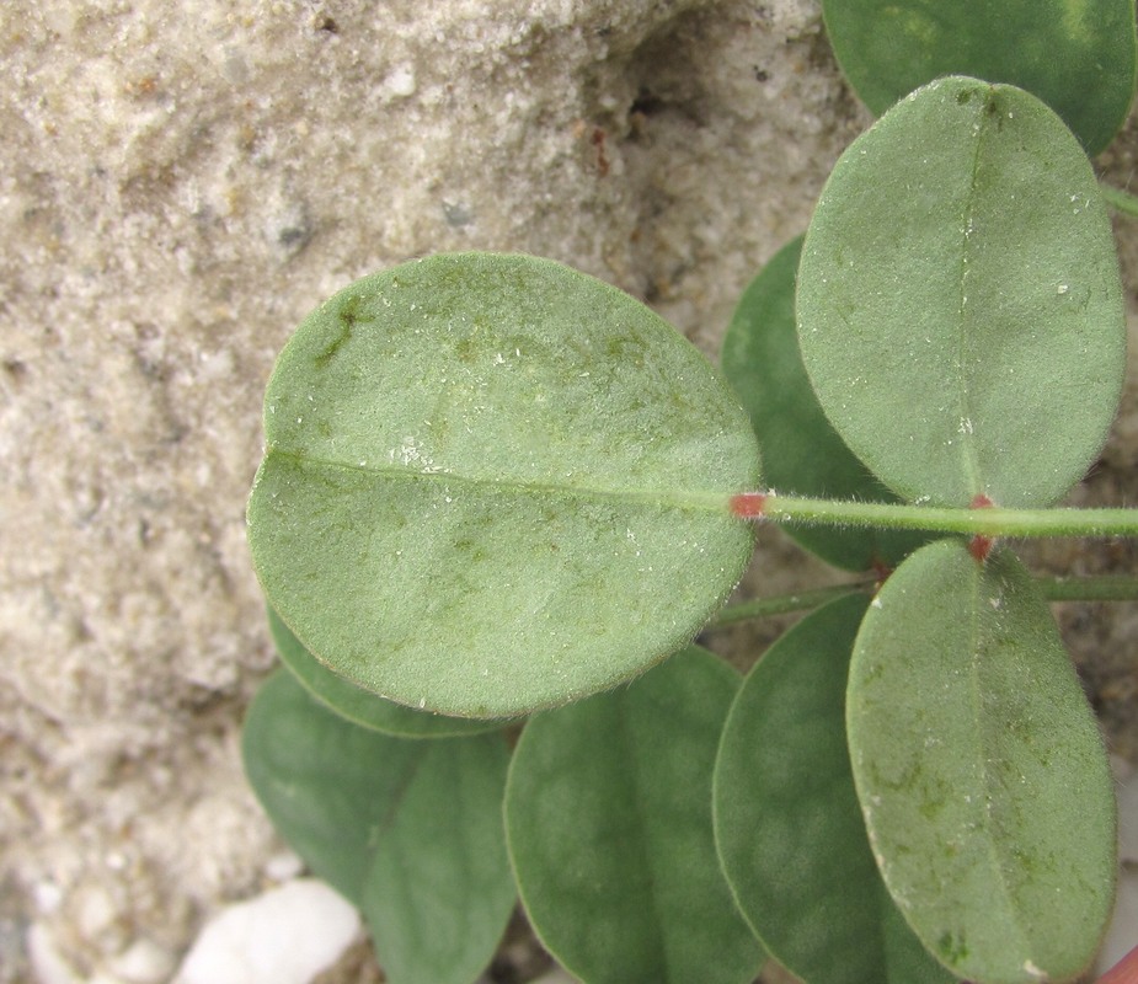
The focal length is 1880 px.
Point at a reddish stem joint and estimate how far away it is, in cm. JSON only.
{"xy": [979, 540], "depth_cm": 6.5}
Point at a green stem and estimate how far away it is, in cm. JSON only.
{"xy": [785, 604], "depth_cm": 7.8}
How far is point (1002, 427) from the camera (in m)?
0.067
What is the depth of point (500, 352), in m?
0.066
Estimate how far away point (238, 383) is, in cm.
8.1
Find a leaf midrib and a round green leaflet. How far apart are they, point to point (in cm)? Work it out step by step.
Leaf midrib: at (523, 486), depth ≈ 6.5 cm
Round green leaflet: at (496, 486), depth ≈ 6.5 cm
Difference across the image ≈ 0.1 cm
Depth difference = 6.5 − 6.5 = 0.0 cm
Straight-line distance = √(difference across the image² + depth difference²) = √(0.1² + 0.0²) = 0.1 cm
